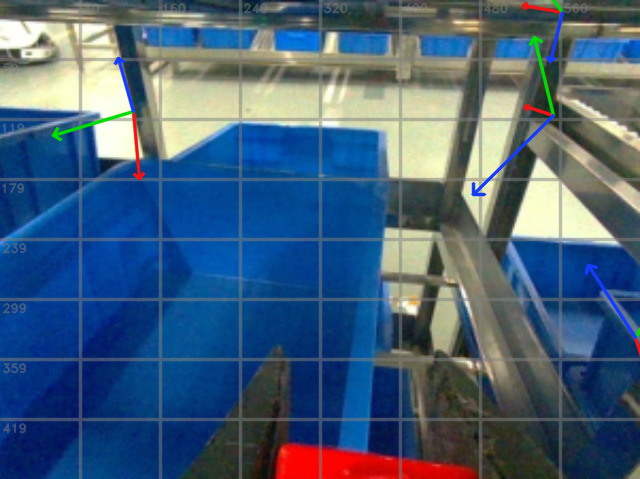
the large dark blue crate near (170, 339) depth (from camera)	21.1 in
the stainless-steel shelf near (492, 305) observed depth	25.3 in
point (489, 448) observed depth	2.7 in
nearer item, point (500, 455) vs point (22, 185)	point (500, 455)
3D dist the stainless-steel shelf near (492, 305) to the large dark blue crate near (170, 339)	16.9 in
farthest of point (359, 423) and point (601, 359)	point (601, 359)
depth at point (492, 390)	21.1 in
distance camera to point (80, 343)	19.8 in
